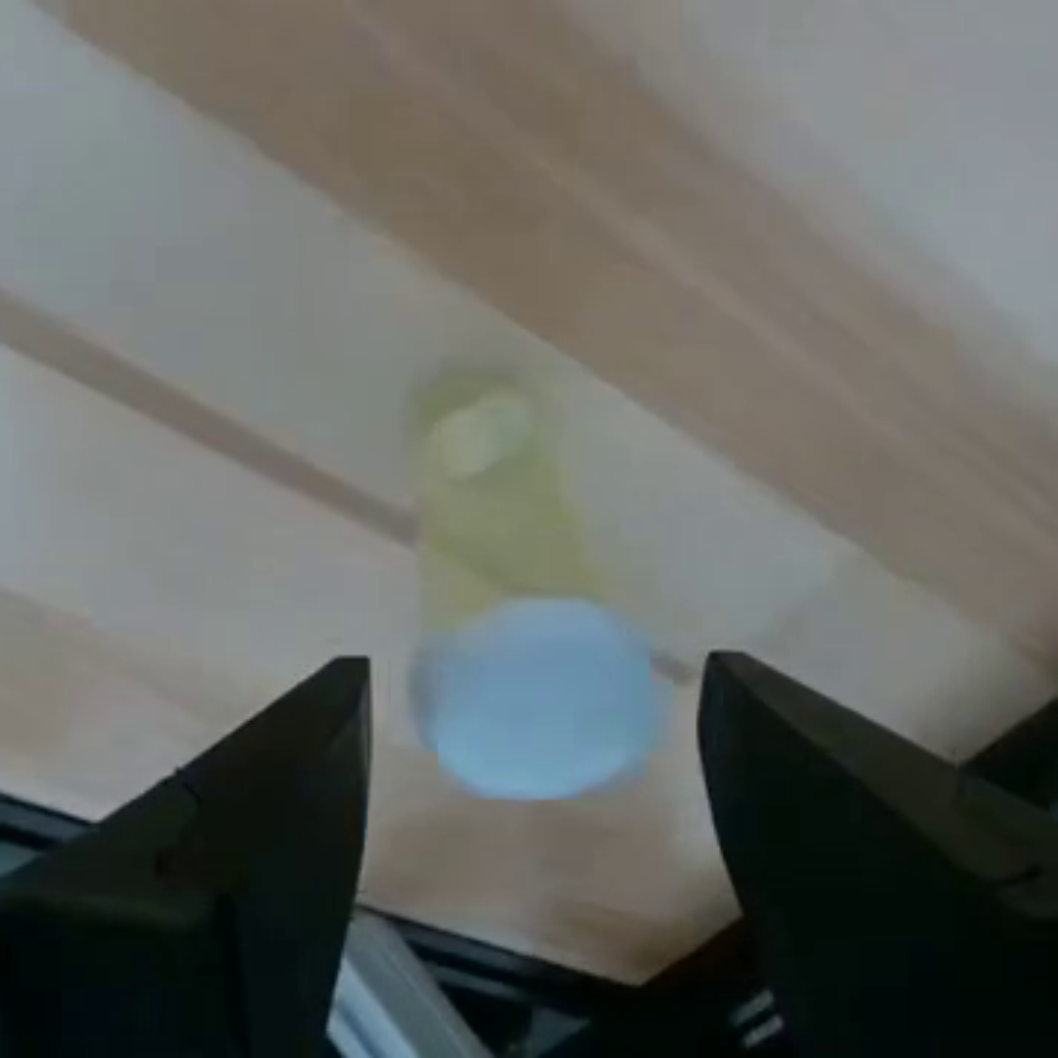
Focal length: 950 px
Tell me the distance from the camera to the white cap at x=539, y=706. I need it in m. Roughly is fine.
0.10 meters.
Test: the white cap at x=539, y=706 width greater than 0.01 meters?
Yes.
